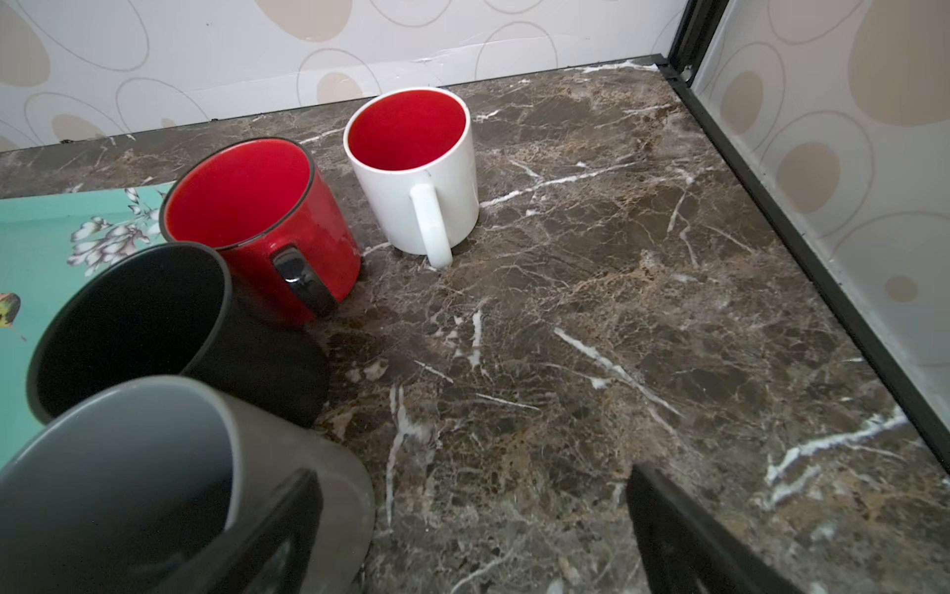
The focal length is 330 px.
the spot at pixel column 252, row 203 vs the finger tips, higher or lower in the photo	higher
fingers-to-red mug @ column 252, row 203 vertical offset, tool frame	up by 4 cm
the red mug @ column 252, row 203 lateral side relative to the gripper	left
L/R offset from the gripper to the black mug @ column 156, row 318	left by 16 cm
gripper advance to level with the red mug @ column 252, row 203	17 cm
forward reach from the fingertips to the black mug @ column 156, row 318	9 cm
